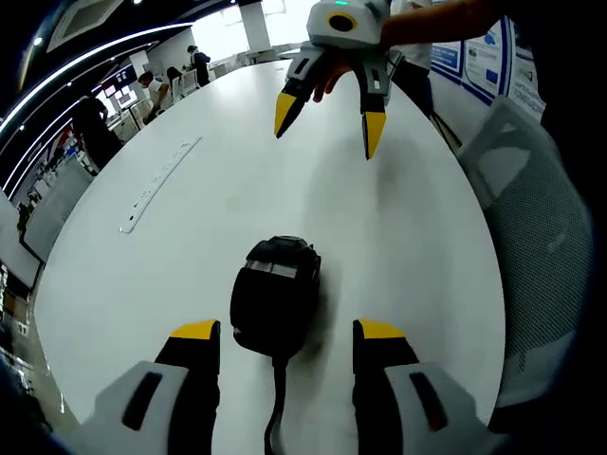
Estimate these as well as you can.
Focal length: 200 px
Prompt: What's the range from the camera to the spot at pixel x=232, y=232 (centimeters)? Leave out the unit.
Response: 23.3

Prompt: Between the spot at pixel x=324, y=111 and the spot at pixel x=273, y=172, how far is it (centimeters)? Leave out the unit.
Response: 26.2

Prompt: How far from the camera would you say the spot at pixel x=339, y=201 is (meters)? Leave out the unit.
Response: 0.242

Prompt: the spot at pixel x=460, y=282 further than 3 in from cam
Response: Yep

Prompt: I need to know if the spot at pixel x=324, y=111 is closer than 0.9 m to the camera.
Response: Yep

